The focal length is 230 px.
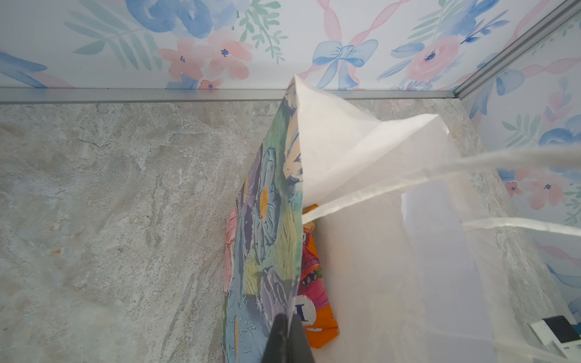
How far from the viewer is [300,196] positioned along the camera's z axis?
0.311 feet

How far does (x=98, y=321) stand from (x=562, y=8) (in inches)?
40.47

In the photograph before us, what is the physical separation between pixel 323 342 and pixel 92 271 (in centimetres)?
28.8

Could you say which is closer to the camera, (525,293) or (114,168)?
(114,168)

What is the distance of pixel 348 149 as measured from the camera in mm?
190

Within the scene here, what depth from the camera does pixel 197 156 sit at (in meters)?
0.367

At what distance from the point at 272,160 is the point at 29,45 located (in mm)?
388

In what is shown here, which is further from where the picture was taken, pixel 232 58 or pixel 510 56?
pixel 510 56

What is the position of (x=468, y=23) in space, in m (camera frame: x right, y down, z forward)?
(0.383, -0.315, 0.509)

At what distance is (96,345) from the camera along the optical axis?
0.247 metres

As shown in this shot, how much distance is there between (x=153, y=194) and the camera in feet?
1.066

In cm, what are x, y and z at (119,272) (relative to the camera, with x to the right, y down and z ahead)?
(-21.3, 10.7, 27.8)

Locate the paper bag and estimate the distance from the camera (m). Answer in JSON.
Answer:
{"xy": [269, 233], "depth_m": 0.115}

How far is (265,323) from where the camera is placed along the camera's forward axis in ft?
0.357

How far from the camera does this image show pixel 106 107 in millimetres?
348

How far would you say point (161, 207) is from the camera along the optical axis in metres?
0.322

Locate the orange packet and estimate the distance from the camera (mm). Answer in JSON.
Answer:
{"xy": [317, 304], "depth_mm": 263}

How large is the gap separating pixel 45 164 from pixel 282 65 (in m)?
0.385

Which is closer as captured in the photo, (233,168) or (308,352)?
(308,352)
